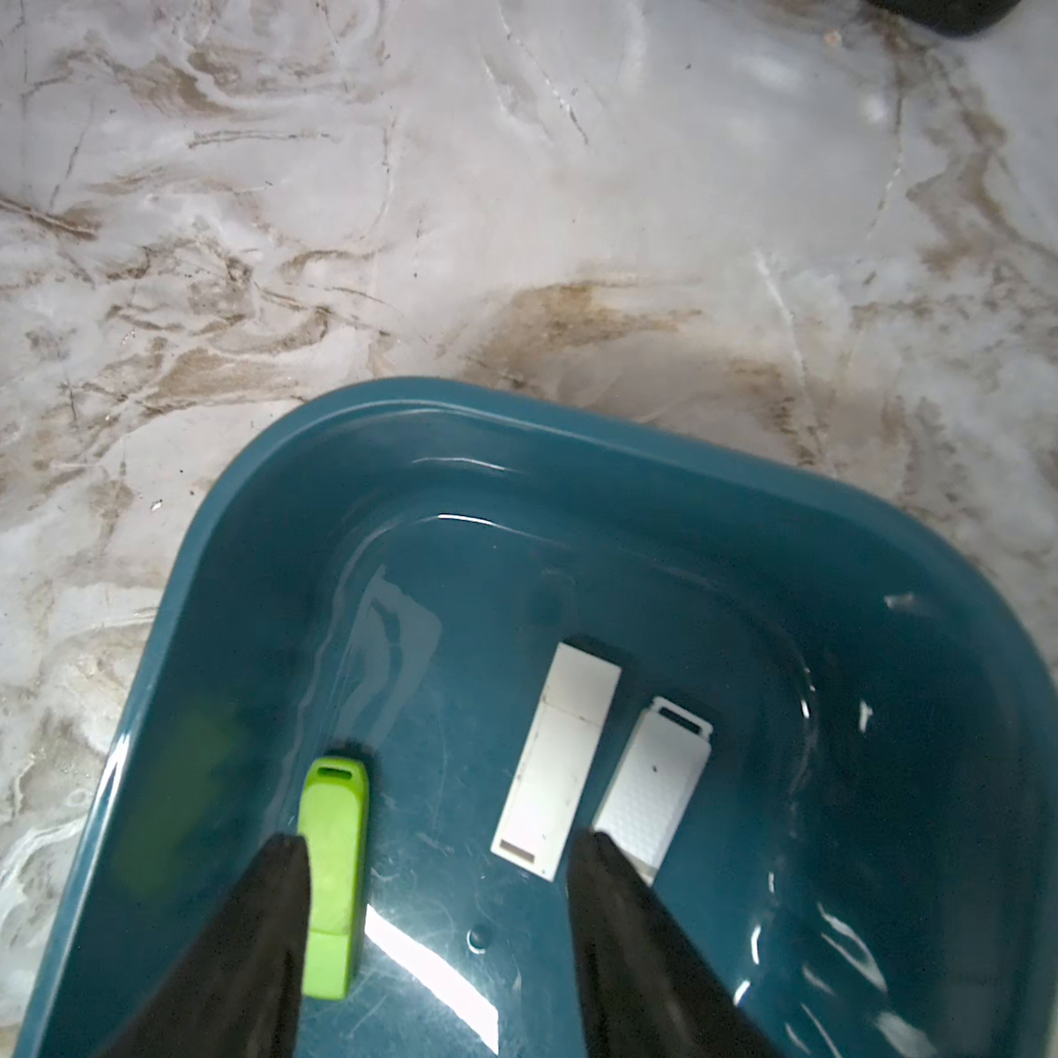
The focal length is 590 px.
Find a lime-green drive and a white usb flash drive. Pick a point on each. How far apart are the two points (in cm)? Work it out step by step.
Lime-green drive: pixel (339, 791), depth ≈ 16.6 cm
White usb flash drive: pixel (539, 809), depth ≈ 15.8 cm
Difference in the image plane ≈ 5.4 cm
Depth difference = 16.6 − 15.8 = 0.8 cm
Straight-line distance = √(difference in the image plane² + depth difference²) = √(5.4² + 0.8²) = 5.5 cm
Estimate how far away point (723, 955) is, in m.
0.151
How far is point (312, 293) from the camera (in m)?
0.200
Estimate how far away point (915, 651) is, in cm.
11.4
